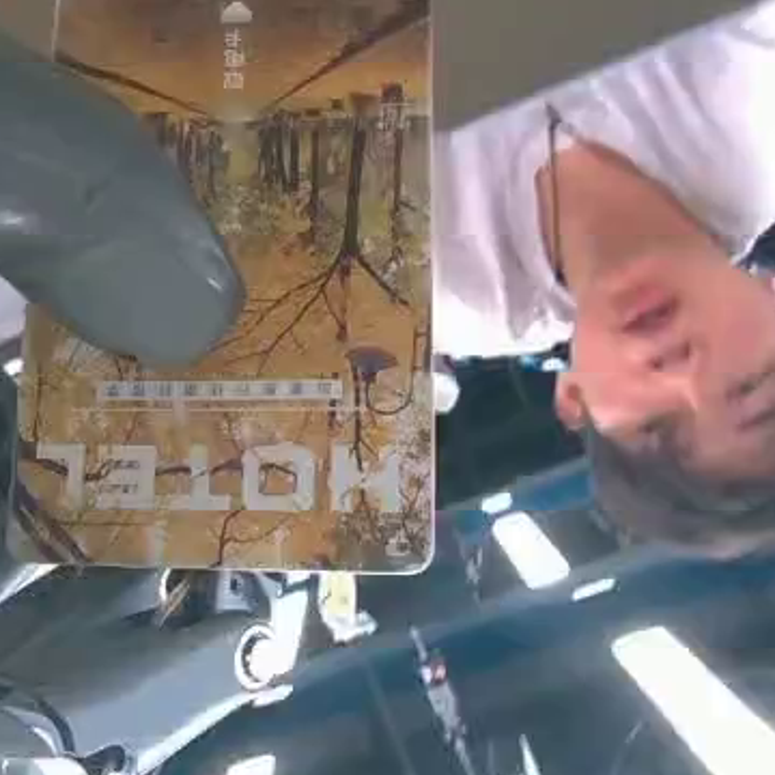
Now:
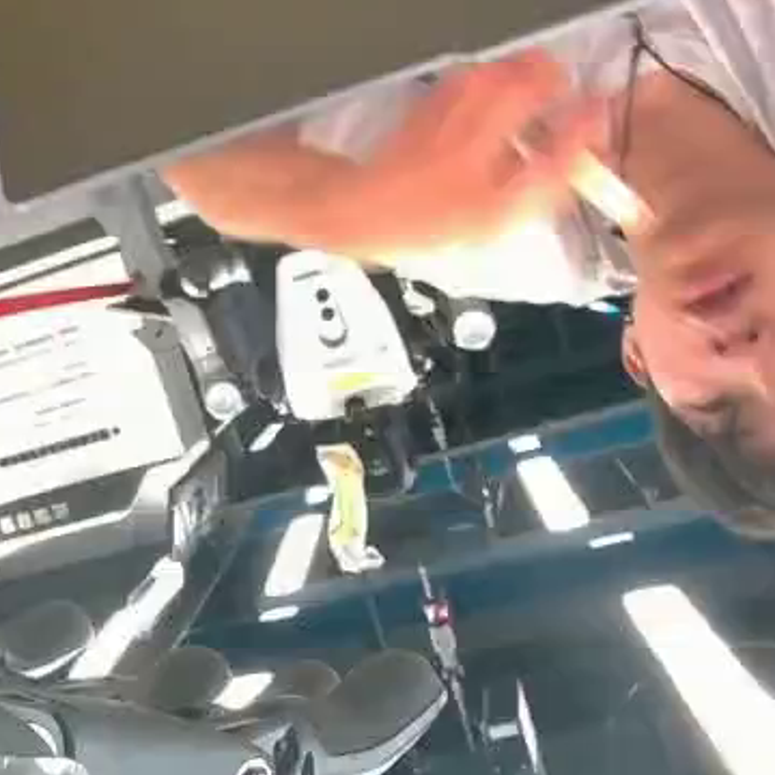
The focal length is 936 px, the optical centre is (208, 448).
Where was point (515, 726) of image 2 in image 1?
out of view
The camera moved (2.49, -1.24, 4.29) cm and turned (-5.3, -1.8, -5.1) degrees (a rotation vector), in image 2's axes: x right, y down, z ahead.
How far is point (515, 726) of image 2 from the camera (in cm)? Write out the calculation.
Same point in image 1: out of view, so can't triangulate
Depth ≈ 212.3 cm
